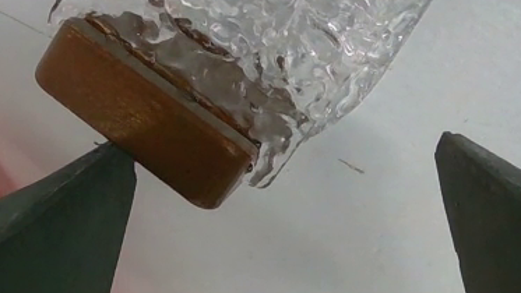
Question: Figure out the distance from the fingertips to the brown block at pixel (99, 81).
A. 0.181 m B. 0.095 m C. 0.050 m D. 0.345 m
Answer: C

